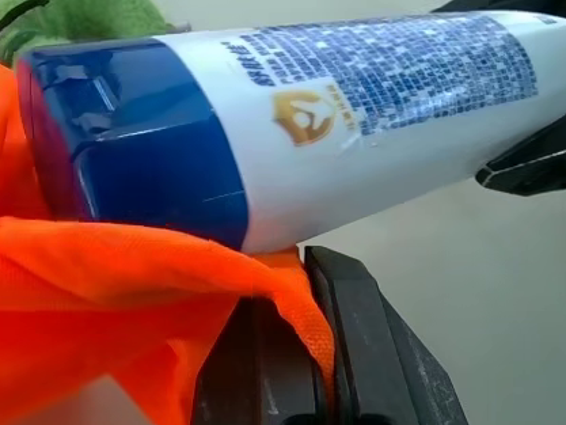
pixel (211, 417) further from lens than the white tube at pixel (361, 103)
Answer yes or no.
No

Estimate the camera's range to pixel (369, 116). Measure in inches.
Depth: 3.7 in.

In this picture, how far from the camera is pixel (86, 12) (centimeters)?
It's 17.5 cm away.

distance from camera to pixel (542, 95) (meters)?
Close to 0.121 m.

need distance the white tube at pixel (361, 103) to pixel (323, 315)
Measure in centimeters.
Approximately 3.8 cm.

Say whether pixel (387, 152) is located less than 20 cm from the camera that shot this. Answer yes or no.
Yes

